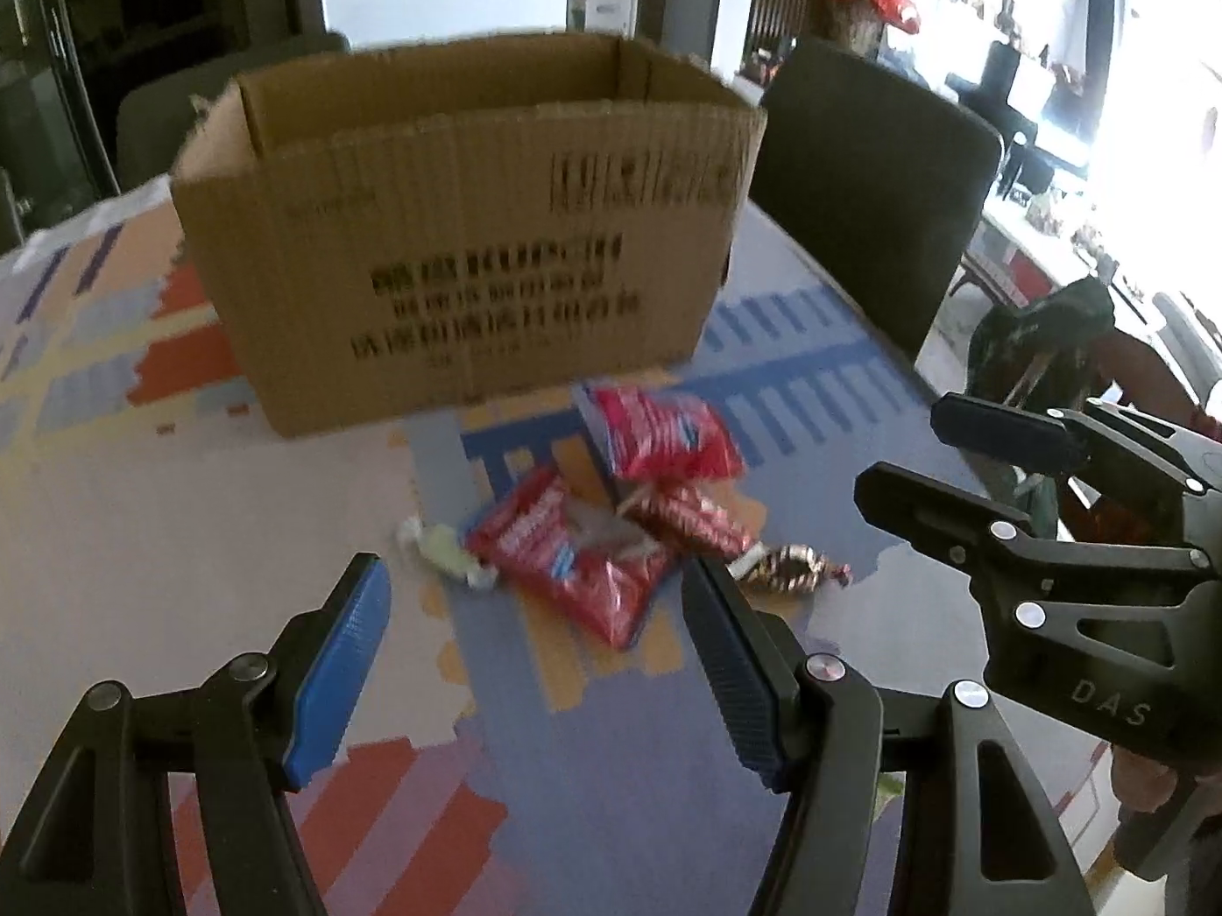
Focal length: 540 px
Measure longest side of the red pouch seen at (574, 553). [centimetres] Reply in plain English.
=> End to end, the red pouch seen at (574, 553) spans about 7.5 centimetres.
